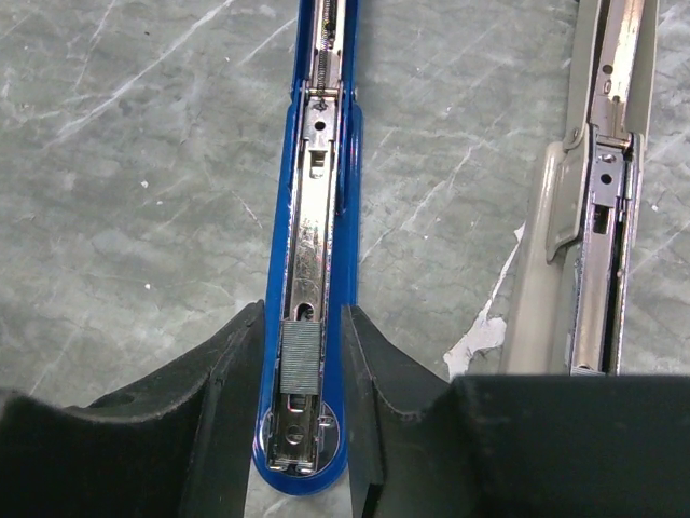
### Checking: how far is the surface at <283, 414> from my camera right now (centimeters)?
14.9 centimeters

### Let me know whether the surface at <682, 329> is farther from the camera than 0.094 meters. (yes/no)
yes

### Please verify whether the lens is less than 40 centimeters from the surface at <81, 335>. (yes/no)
yes

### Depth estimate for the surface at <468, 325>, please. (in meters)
0.183 meters

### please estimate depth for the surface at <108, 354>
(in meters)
0.181 meters

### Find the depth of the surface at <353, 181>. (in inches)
7.5 inches

